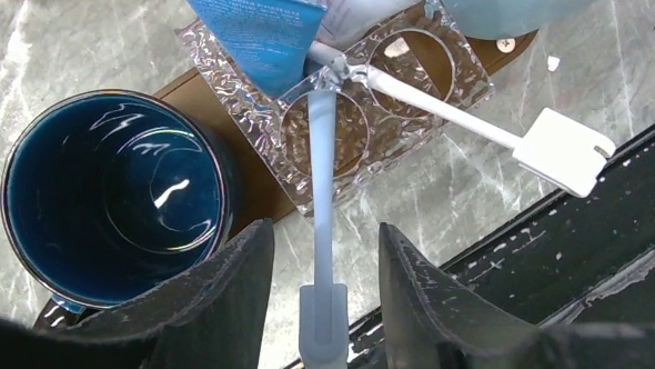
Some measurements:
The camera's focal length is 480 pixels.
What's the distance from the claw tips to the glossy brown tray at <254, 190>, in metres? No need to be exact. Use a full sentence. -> The gap between the jaw tips and the glossy brown tray at <254, 190> is about 0.14 metres.
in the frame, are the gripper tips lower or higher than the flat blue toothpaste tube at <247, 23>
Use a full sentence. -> In the frame, the gripper tips appear lower than the flat blue toothpaste tube at <247, 23>.
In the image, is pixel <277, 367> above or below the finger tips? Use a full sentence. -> Pixel <277, 367> appears below the finger tips in the image.
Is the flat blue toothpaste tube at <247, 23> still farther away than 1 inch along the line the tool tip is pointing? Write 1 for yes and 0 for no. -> 1
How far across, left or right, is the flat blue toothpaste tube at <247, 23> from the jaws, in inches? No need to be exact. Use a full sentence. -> The lateral offset of the flat blue toothpaste tube at <247, 23> from the gripper fingertips is 1 inch to the left.
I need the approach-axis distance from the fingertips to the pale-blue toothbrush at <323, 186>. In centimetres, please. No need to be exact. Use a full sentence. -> Depth-wise, along the approach, the pale-blue toothbrush at <323, 186> lies in front of the fingers by 3 centimetres.
